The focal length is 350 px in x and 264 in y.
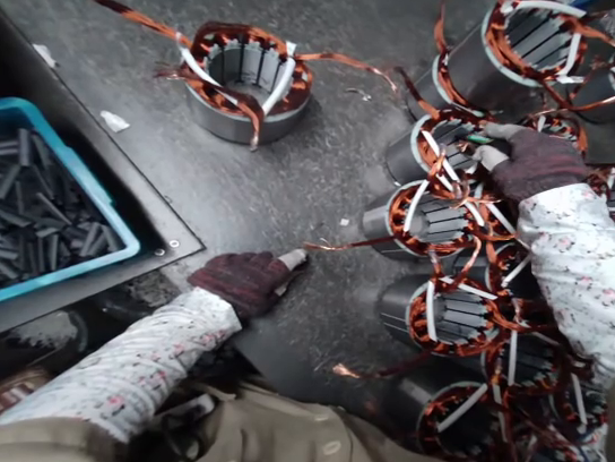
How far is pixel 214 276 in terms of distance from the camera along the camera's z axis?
398mm

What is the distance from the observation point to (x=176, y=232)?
0.429m

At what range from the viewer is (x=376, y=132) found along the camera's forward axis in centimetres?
51.5

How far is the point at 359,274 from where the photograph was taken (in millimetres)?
478

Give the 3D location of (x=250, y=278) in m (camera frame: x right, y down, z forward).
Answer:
(-0.060, 0.070, 0.393)

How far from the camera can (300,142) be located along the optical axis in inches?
19.15

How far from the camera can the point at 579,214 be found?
305 millimetres

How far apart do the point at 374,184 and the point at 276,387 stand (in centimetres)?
38.1

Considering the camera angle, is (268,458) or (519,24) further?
(519,24)

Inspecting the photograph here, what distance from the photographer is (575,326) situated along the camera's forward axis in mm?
287

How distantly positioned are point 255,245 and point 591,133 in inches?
27.40

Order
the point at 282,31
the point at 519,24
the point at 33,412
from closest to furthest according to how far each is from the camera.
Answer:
the point at 33,412, the point at 519,24, the point at 282,31

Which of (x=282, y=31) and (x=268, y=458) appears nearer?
(x=268, y=458)

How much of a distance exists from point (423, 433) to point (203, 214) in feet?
1.424

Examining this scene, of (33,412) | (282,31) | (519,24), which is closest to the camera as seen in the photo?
(33,412)

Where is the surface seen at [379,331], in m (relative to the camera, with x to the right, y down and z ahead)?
(0.100, 0.185, 0.473)

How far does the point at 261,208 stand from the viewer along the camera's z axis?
46.6 cm

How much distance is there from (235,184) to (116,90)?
181 mm

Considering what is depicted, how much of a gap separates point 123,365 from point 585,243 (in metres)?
0.415

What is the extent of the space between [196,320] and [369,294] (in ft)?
0.742

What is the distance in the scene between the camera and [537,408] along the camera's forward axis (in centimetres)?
40.1

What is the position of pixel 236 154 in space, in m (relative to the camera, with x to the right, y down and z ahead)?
(-0.085, -0.125, 0.465)
